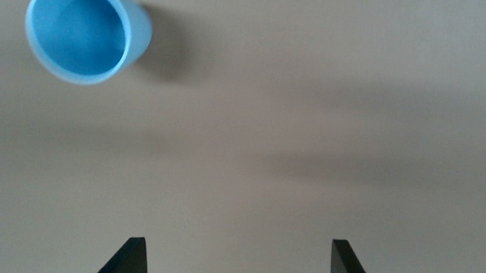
end effector advance needed to reach the light-blue cup: 0.166m
L/R offset from the jaws to the light-blue cup: 0.162m left
